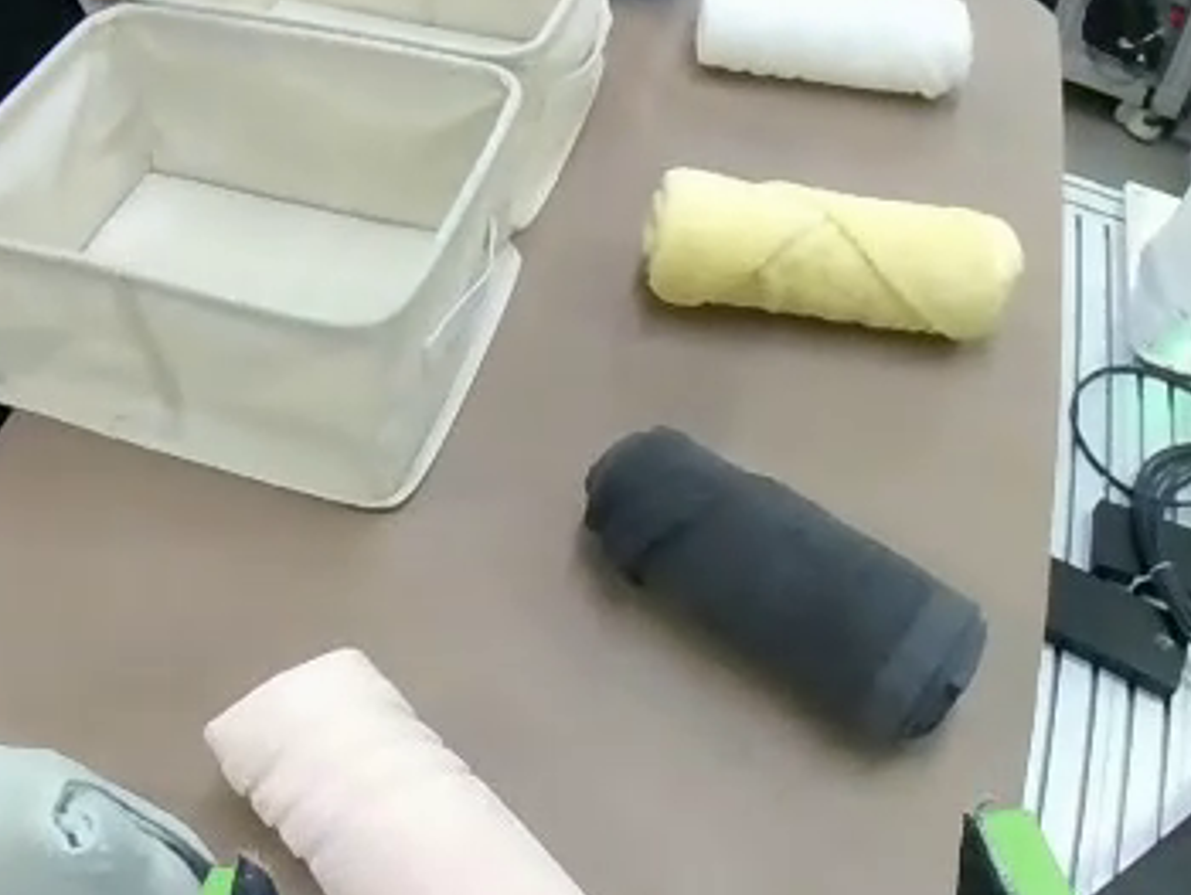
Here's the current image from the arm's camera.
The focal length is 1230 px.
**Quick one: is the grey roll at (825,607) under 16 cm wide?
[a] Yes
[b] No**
a

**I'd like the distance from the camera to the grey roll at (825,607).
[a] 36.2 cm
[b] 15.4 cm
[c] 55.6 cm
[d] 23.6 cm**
c

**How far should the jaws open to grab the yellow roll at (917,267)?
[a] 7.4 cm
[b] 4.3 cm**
a

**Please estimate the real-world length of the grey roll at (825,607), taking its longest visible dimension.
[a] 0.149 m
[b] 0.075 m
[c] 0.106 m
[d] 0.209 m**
d

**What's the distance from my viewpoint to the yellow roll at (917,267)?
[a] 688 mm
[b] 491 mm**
a

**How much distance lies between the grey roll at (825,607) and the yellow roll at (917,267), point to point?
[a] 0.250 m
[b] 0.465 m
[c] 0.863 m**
a

